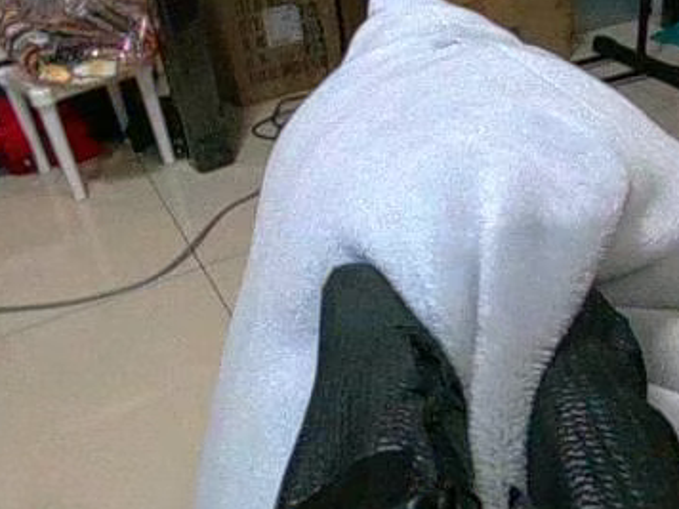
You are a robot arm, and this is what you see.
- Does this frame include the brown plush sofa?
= no
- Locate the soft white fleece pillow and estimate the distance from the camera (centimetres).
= (479, 195), 8cm
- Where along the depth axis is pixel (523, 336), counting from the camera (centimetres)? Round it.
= 7
